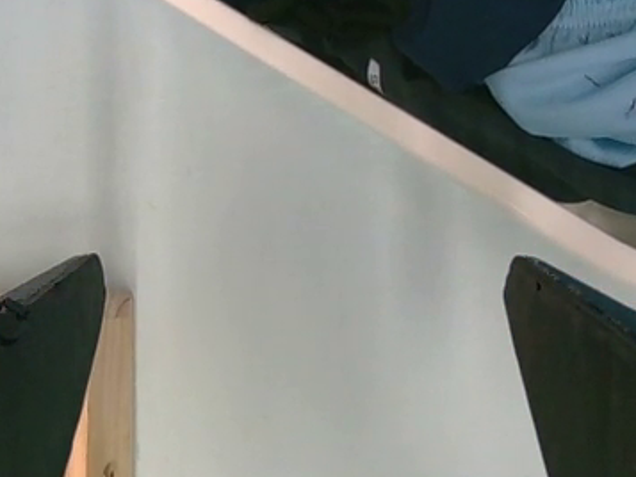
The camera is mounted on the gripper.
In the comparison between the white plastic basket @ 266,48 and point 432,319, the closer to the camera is the white plastic basket @ 266,48.
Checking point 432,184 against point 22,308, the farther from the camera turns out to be point 432,184.
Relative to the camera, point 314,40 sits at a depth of 34.3 centimeters.
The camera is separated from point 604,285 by 37.8 centimeters.
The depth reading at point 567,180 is 30.6 centimeters.
